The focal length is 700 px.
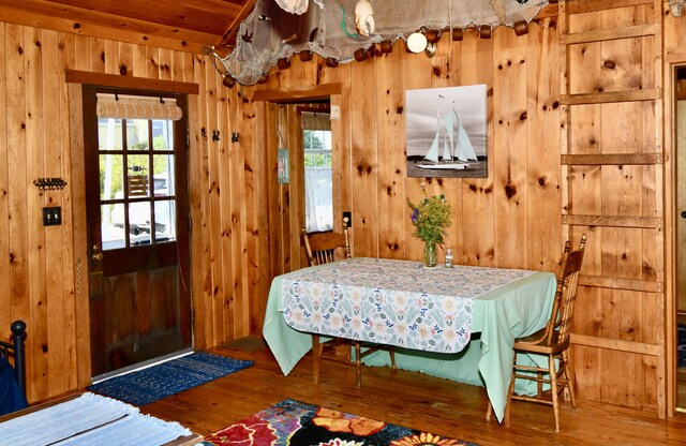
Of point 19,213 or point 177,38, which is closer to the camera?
point 19,213

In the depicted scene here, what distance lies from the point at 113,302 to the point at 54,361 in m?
0.56

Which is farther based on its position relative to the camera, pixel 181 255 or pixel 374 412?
pixel 181 255

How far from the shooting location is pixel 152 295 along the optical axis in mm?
5129

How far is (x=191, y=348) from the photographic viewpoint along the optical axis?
550 centimetres

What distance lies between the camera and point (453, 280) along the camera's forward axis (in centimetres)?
417

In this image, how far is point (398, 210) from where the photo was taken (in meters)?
5.05

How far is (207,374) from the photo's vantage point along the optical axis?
488 centimetres

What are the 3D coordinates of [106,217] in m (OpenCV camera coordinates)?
(-1.63, -0.04, 4.80)

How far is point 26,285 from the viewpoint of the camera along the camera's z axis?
4.32 m

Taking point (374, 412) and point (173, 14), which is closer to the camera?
point (374, 412)

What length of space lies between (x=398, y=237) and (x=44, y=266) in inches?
94.3

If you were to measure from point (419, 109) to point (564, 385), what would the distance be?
2049 mm

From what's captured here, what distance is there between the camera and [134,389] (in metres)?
4.57

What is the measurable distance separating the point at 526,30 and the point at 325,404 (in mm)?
2618

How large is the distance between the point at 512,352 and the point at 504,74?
71.2 inches

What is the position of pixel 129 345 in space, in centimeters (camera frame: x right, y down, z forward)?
(-153, 88, 499)

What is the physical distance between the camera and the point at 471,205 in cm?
471

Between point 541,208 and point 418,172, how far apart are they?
0.91m

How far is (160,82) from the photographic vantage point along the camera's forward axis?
5086 mm

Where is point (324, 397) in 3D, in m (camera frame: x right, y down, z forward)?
(-0.12, 1.10, 4.39)
